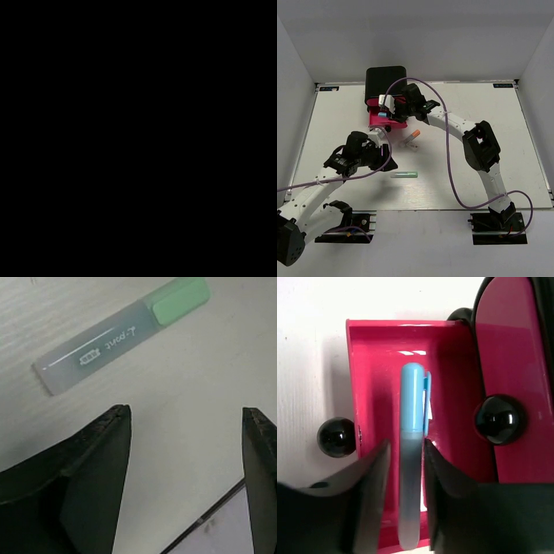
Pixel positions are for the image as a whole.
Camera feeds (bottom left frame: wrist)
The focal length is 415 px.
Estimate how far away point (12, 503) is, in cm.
6.2
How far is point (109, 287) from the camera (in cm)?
24.5
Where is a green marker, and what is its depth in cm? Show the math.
Pixel: (123, 333)
Opposite edges: (41, 381), (206, 281)
Span in the image = sqrt((206 - 41)^2 + (381 - 281)^2) = 193 px
Physical span ≈ 11.8 cm
Distance = focal length * physical span / span in the image = 415 * 11.8 / 193 = 25.4 cm
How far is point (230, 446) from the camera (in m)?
0.313
